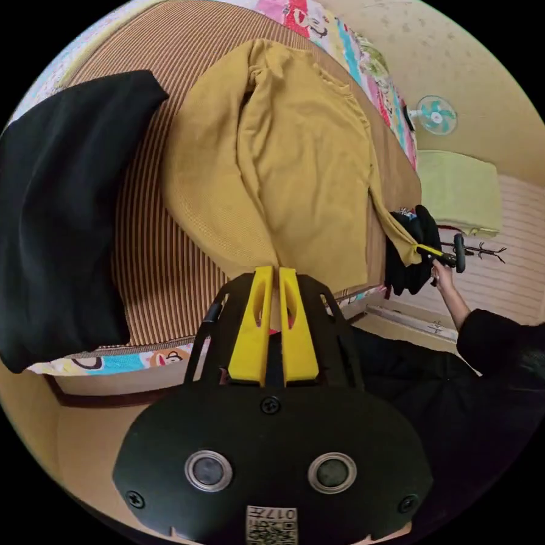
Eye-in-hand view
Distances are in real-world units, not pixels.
The distance of the point at 414,237 from the point at 409,198 is about 46 centimetres.
The point at 312,361 sits 7 centimetres from the camera.
The vector from the point at 392,231 to the point at 147,221 has a length of 75 centimetres.
The z-distance from the camera to the point at 167,261 is 22 centimetres.
Seen from the camera, the point at 392,231 lies at a depth of 56 centimetres.
The distance between the camera and the point at 162,215 comes out to 20 centimetres.
Going straight from the point at 167,261 to the point at 162,215 covers 6 centimetres.
